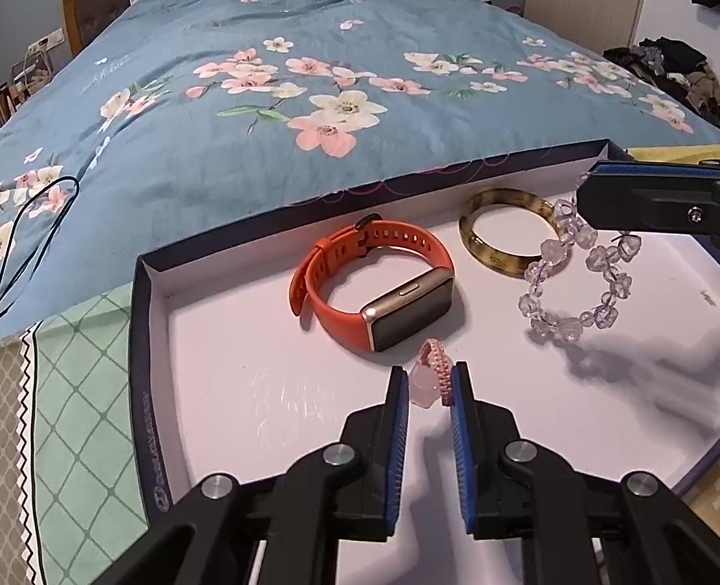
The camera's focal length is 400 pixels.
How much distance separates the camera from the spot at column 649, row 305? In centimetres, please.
17.0
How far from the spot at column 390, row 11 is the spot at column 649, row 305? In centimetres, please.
108.9
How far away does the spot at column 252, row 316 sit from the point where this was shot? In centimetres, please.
18.4
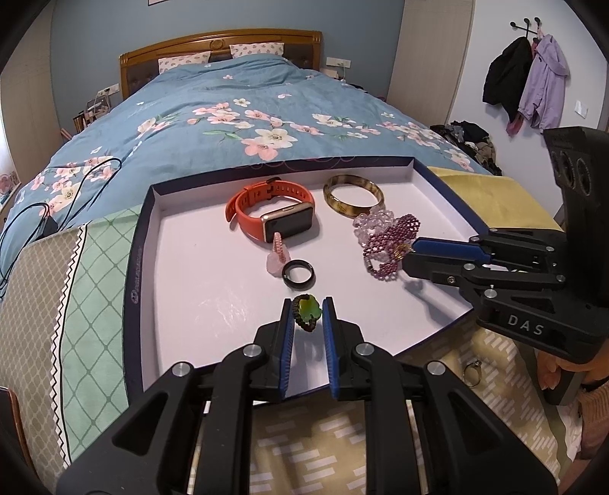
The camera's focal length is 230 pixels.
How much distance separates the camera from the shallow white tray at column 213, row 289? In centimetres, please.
14.8
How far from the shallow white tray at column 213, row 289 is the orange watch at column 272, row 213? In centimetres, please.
6.7
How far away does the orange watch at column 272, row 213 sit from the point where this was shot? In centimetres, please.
16.4
